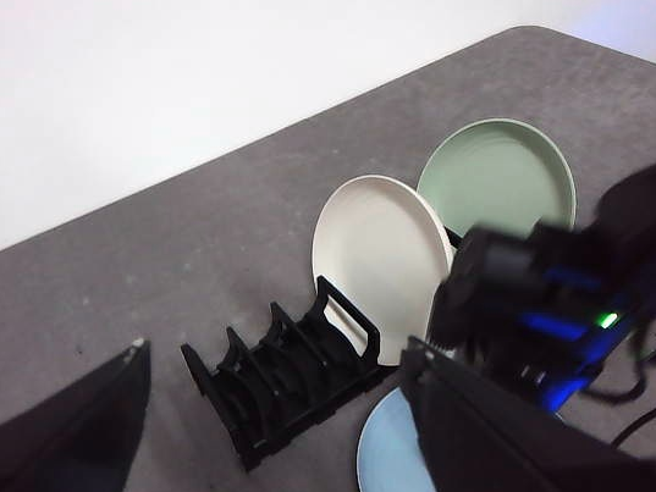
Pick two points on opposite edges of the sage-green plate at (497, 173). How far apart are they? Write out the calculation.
Actual size ≈ 16.9 cm
Edges: (422, 177), (571, 177)
Apparent size = 571 − 422 = 149 px
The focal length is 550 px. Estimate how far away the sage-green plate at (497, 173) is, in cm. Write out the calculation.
Depth = focal length × actual size ÷ apparent size = 550 × 16.9 ÷ 149 = 62.4 cm
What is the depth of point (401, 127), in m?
0.938
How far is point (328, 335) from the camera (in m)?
0.629
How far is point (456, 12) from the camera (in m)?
1.048
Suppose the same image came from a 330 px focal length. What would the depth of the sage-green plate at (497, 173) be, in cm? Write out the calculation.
Depth = focal length × actual size ÷ apparent size = 330 × 16.9 ÷ 149 = 37.4 cm
